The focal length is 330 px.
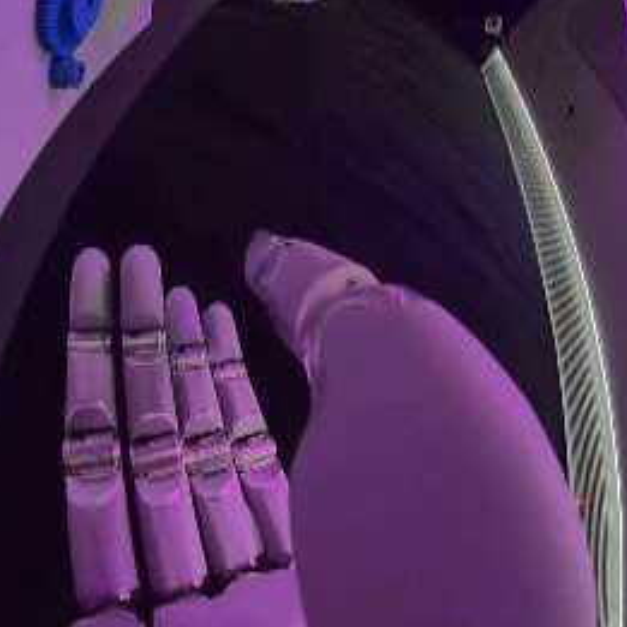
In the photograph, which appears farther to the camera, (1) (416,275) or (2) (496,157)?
(2) (496,157)

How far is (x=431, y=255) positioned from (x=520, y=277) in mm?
674

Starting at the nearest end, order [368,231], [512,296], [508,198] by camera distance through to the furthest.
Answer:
[368,231] → [512,296] → [508,198]

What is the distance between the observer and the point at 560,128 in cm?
155.5

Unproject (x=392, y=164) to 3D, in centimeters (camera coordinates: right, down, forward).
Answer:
(28.0, -43.3, 111.0)

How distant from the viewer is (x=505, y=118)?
6.537ft

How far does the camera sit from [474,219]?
1.30 m

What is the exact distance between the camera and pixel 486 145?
1674 millimetres

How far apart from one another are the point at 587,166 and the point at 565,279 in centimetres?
55.3

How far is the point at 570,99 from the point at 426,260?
1.59 metres

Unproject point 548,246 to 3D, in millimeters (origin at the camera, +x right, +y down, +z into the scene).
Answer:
(1312, -346, 1533)

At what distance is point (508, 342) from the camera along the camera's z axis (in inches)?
45.29

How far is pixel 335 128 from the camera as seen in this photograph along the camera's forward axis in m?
1.01

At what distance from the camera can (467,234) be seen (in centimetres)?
123.0

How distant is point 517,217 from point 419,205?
90.5 cm

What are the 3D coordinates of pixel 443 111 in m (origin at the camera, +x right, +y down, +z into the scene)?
(0.660, -0.859, 1.511)

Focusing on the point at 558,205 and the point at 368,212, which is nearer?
the point at 368,212

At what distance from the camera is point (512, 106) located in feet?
6.37

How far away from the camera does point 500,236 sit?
1396 mm

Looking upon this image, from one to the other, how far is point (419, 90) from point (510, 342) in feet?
3.48

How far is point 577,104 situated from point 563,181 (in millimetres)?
423

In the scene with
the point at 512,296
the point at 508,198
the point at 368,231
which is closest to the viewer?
the point at 368,231

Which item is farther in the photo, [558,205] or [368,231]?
[558,205]
